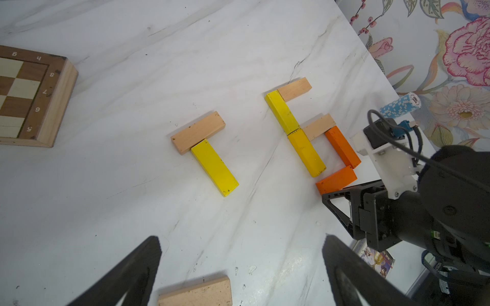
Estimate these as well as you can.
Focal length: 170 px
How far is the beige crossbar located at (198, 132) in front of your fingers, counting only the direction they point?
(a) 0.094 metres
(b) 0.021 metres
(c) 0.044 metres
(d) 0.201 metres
(d) 0.201 metres
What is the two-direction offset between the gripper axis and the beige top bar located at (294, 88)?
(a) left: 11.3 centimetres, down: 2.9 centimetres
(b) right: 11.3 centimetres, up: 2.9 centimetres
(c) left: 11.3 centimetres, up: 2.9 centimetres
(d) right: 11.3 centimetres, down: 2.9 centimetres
(b) right: 11.3 centimetres, up: 2.9 centimetres
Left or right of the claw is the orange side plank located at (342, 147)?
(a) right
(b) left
(a) right
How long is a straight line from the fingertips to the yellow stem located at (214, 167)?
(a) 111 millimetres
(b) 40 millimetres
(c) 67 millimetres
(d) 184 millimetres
(d) 184 millimetres
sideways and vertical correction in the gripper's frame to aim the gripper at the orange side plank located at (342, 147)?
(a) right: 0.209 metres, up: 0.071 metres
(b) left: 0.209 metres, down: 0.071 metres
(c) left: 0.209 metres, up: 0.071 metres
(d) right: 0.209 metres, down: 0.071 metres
(d) right: 0.209 metres, down: 0.071 metres
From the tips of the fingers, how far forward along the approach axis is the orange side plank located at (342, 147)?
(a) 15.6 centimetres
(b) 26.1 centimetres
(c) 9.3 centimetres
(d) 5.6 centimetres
(b) 26.1 centimetres
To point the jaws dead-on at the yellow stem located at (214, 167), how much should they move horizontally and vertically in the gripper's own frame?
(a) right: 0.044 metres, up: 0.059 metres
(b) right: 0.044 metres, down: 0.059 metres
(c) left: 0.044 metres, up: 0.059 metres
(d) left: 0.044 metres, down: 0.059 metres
(d) left: 0.044 metres, down: 0.059 metres
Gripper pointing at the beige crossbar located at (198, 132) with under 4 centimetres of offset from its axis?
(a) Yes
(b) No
(b) No
